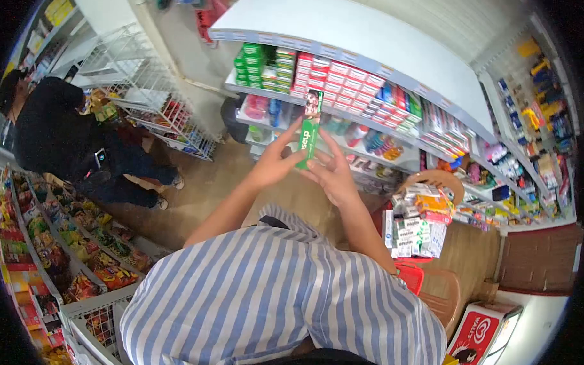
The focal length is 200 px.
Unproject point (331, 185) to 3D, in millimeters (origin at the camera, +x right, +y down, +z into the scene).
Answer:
(79, 6, 389)

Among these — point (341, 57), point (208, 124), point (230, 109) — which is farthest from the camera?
point (230, 109)

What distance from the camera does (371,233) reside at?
380 millimetres

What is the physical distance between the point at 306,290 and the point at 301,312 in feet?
0.088

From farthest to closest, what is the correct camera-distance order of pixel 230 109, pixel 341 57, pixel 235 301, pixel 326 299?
pixel 230 109, pixel 341 57, pixel 326 299, pixel 235 301

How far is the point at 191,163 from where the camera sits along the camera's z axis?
1.358m

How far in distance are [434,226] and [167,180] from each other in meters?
1.698

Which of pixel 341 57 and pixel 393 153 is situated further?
pixel 393 153

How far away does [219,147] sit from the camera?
1460 mm

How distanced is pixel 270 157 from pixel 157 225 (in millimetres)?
1438

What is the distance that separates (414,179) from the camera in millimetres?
739

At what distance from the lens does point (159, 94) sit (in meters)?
0.653

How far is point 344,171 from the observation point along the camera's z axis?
0.385 metres

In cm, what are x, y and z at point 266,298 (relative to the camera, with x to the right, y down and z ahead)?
(-2.5, 11.6, 17.2)

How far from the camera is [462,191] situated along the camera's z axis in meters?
0.685

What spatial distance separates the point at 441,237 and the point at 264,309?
0.981 metres

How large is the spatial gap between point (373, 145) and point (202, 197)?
50.08 inches

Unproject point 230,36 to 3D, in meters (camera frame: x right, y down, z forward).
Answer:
(-0.140, -0.333, 0.345)

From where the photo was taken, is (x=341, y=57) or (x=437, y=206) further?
(x=437, y=206)

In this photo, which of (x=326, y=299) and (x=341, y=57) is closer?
(x=326, y=299)

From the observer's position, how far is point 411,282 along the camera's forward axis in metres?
0.839

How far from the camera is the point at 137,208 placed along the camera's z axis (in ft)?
3.970

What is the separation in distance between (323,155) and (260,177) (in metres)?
0.146
